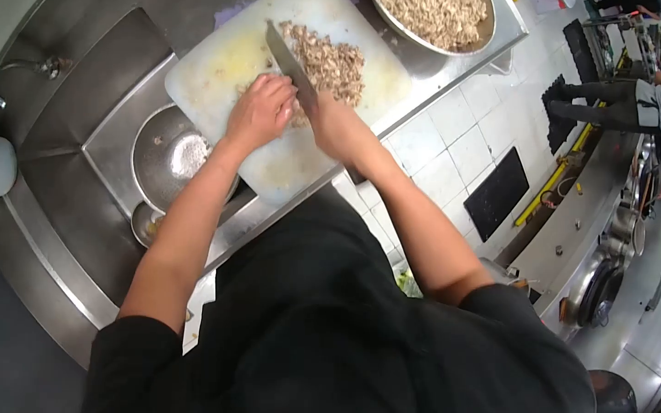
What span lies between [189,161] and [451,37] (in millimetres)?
804

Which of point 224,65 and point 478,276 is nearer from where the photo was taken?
point 478,276

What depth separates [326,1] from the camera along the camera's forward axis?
449 millimetres

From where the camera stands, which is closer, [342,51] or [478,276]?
[478,276]

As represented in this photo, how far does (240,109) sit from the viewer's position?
426mm

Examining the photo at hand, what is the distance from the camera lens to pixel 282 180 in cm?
52.2

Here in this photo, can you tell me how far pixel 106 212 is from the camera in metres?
0.717

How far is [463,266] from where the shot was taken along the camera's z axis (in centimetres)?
34.6

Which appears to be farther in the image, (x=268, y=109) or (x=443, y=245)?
(x=268, y=109)

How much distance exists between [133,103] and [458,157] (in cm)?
167.1

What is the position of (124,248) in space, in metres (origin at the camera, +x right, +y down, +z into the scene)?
(-0.645, 0.134, 0.708)

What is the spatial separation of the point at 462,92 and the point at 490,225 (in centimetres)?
92.1

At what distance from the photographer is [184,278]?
313 mm

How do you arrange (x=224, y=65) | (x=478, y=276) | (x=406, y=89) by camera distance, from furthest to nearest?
(x=406, y=89) → (x=224, y=65) → (x=478, y=276)

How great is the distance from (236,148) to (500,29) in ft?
2.493

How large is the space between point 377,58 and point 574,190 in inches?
74.13

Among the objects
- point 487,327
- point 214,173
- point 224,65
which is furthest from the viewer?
point 224,65

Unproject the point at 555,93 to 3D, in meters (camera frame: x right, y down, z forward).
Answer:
(1.935, -0.953, 1.690)

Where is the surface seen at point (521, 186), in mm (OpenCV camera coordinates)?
(1450, -148, 1787)

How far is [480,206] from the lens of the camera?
1.688 meters

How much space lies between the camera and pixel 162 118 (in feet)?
2.228

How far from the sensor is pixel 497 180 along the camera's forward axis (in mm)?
1688

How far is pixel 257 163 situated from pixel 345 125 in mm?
203
